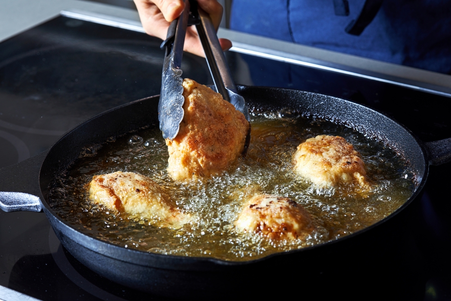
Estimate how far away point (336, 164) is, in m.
0.805
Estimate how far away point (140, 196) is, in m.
0.773
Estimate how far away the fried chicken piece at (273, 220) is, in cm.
73.7
